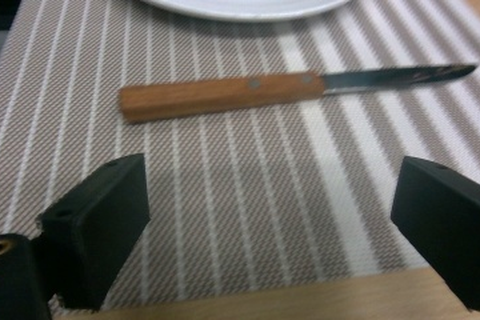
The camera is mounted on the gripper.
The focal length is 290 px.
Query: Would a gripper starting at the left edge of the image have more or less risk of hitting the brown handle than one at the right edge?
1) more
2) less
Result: 1
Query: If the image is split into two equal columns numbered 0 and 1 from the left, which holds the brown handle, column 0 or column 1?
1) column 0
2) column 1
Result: 1
